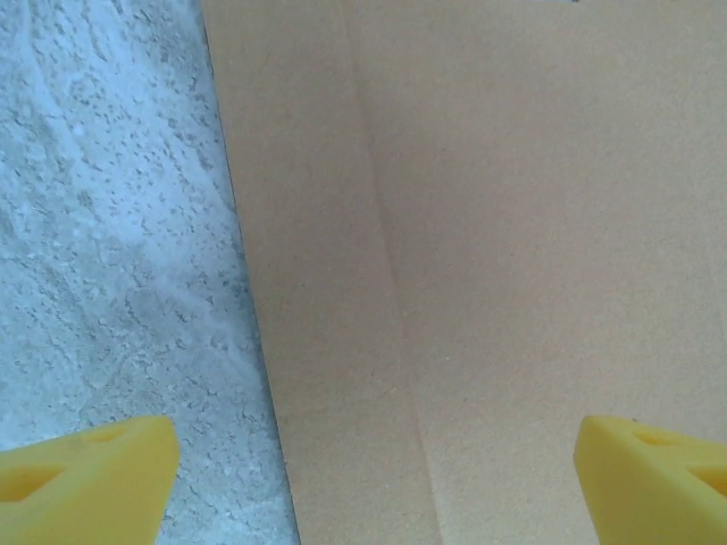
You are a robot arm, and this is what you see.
How far is the spot at pixel (x=11, y=177) from me, looking through this camera? I need it in inches. No need to be exact. about 4 inches
So how far away from us is the spot at pixel (x=619, y=370) in this picture? I need it in inches. No need to be exact. about 7 inches
Ranking the spot at pixel (x=534, y=38) and the spot at pixel (x=94, y=421) by distance from the camera, which comes out farther? the spot at pixel (x=534, y=38)
What's the depth to the spot at pixel (x=704, y=217)? I need it in inches. No need to be exact. about 8 inches
